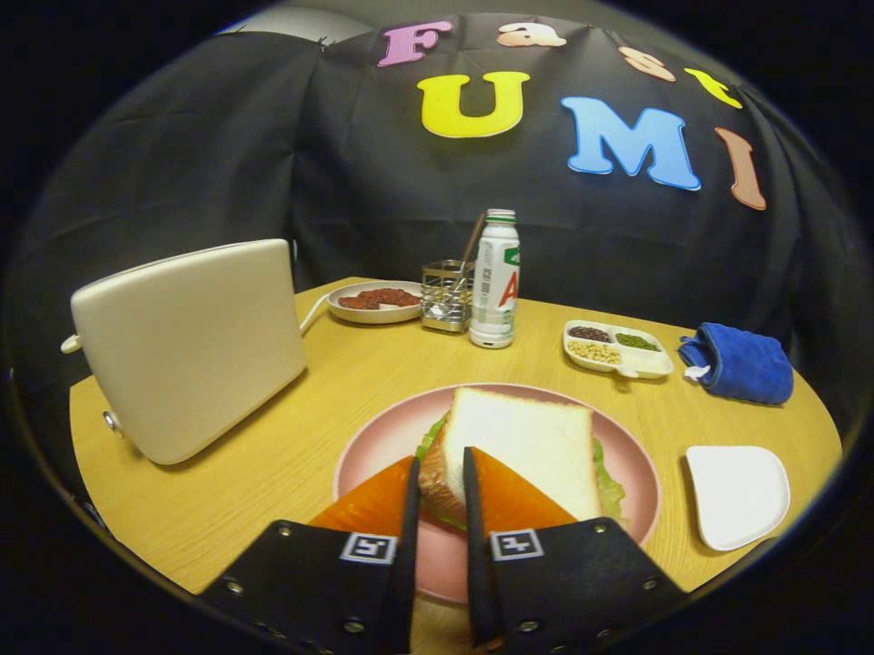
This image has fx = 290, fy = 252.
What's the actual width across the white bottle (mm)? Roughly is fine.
58 mm.
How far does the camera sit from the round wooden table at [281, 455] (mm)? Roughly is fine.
194 mm.
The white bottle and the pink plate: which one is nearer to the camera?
The pink plate.
